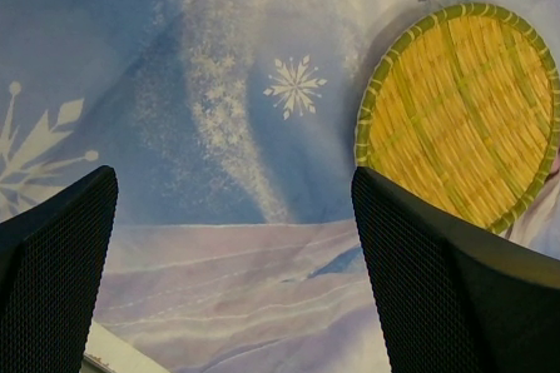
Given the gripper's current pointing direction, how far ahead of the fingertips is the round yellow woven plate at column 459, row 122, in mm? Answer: 142
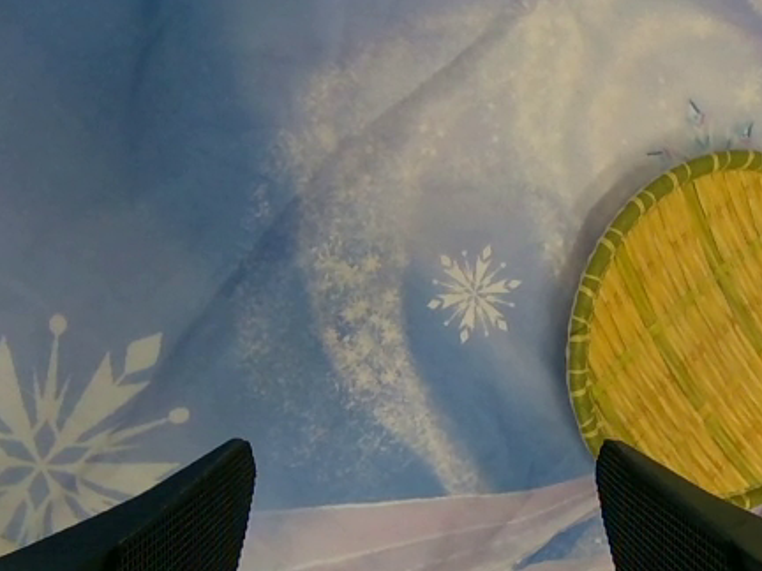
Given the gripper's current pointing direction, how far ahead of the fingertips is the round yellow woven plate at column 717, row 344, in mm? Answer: 147
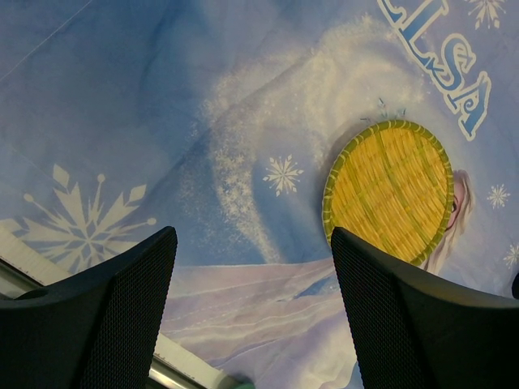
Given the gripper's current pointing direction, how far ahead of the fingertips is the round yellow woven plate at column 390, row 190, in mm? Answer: 152
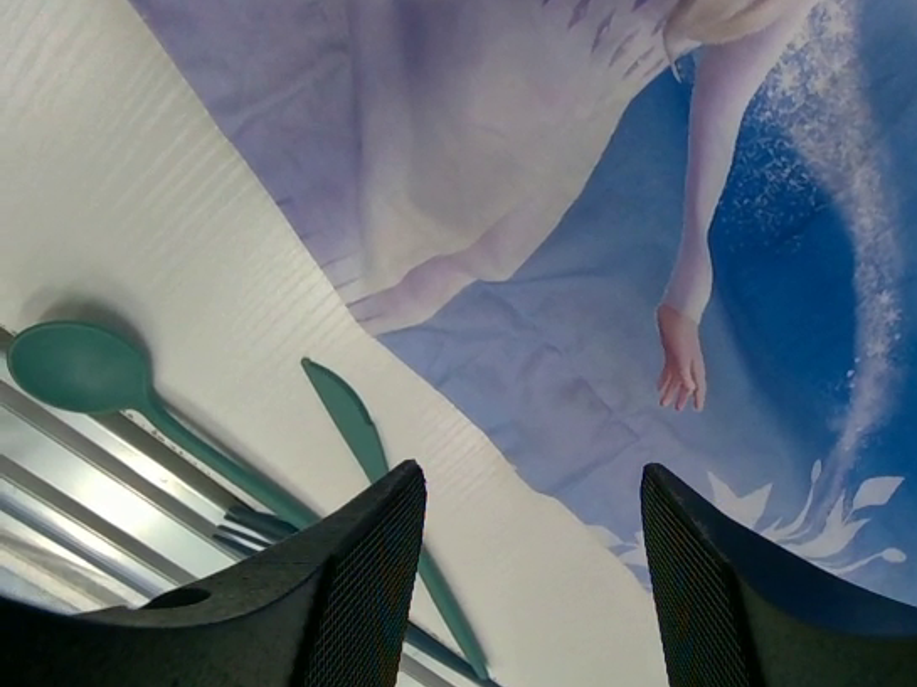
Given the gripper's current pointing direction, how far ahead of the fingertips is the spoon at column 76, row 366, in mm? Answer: 79
